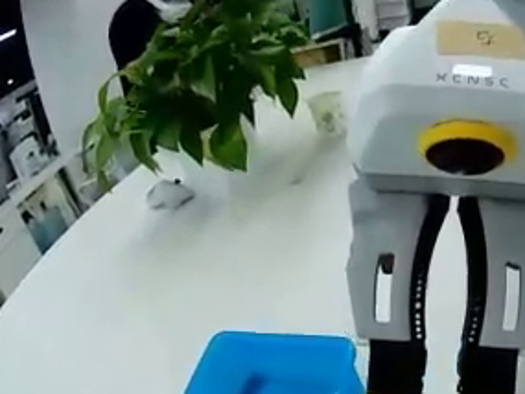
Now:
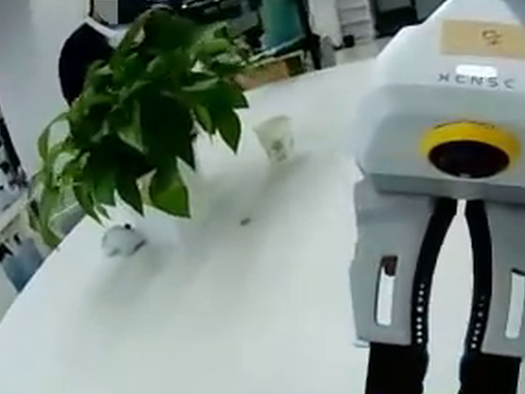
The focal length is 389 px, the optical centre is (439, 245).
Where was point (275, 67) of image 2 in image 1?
[314, 53]
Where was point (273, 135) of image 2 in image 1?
[324, 107]
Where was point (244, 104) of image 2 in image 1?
[301, 75]
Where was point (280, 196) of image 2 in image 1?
[330, 162]
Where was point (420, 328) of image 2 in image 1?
moved
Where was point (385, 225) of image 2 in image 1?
moved
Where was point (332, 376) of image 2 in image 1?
hidden
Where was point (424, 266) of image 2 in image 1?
moved
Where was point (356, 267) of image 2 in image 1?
moved
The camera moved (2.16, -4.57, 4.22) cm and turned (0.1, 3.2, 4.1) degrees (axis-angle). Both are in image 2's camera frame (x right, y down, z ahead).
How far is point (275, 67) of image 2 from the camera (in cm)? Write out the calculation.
Match in image 1: (314, 53)
Lens distortion: too large to triangulate
Estimated depth ≈ 248.2 cm
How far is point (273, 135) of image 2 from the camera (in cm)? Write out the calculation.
Match in image 1: (324, 107)
Lens distortion: too large to triangulate
Estimated depth ≈ 62.4 cm
